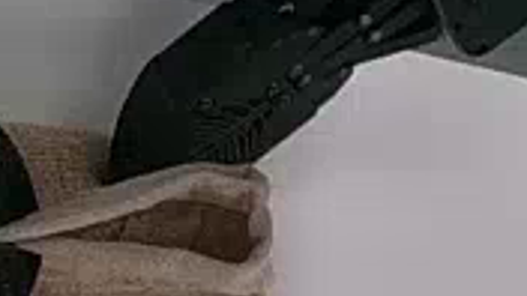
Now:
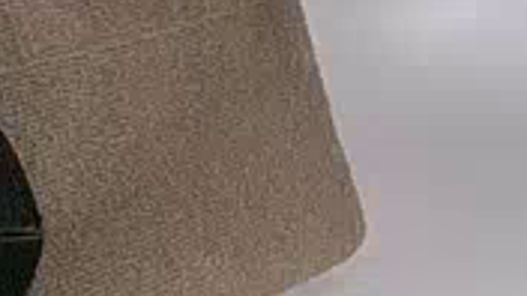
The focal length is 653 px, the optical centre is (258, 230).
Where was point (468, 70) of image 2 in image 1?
out of view
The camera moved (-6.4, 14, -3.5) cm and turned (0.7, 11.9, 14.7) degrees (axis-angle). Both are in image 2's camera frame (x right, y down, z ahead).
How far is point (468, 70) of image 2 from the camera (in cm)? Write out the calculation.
Match in image 1: out of view, so can't triangulate
Depth by eye ≈ 45.0 cm
